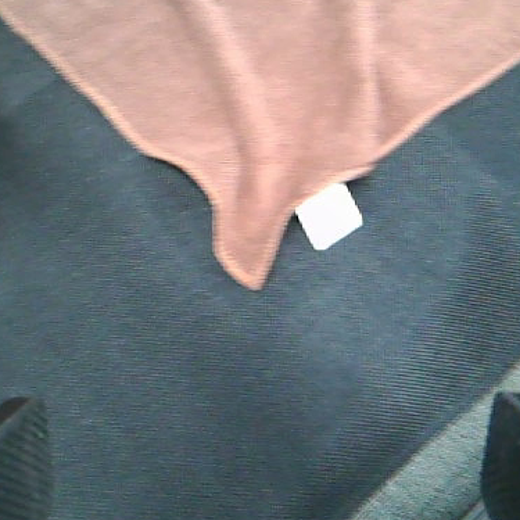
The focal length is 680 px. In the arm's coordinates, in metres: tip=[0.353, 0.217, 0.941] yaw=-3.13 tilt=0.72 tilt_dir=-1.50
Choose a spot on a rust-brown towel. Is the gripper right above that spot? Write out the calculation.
Rust-brown towel: at (266, 78)
Going straight down, the gripper lands at: (277, 491)
Gap right in the picture ≈ -0.007 m
Gap up in the picture ≈ 0.234 m
Picture right, in the arm's axes = (cos(yaw), sin(yaw)) = (cos(-3.13), sin(-3.13)) = (-1.000, -0.012)
Picture up, in the arm's axes = (-sin(yaw), cos(yaw)) = (0.012, -1.000)
Move = gap right × picture right + gap up × picture up = -0.007 × (-1.000, -0.012) + 0.234 × (0.012, -1.000) = (0.010, -0.234) m
Goal = tip + move = (0.353, 0.217) + (0.010, -0.234) = (0.363, -0.017) m
Distance to move = √(0.010² + (-0.234)²) = 0.234 m
Lined up (within 0.02 m)? 0.234 ≥ 0.02, so no
